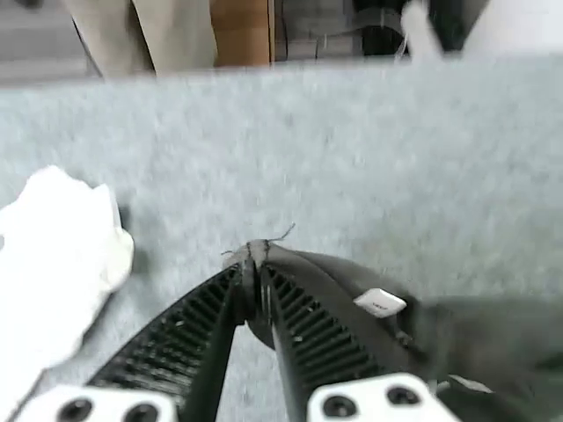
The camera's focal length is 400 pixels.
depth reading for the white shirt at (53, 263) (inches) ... 16
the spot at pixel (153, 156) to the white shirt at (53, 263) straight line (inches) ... 6
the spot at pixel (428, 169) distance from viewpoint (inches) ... 16
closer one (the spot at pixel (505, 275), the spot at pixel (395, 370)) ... spot at pixel (395, 370)
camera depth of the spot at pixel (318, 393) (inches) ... 3
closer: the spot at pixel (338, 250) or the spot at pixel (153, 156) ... spot at pixel (338, 250)
